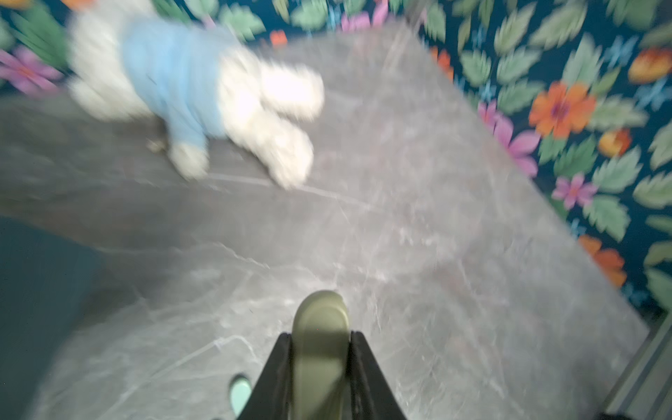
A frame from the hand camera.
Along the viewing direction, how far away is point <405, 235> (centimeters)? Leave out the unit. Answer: 35
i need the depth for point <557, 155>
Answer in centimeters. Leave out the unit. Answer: 46
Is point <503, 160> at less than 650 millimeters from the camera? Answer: yes
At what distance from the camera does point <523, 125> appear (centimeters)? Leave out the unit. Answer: 49
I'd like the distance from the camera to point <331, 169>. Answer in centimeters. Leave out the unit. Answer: 36
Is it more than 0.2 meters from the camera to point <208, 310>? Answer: yes
